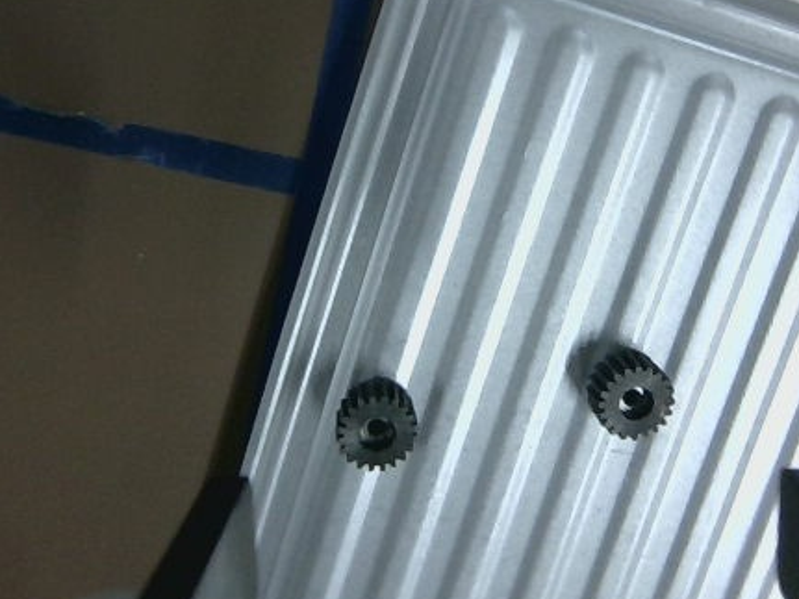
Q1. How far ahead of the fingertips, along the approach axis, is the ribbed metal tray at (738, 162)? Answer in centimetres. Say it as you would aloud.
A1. Seven centimetres.

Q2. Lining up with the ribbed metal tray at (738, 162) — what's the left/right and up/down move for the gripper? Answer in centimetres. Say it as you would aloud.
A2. Right seven centimetres / up six centimetres.

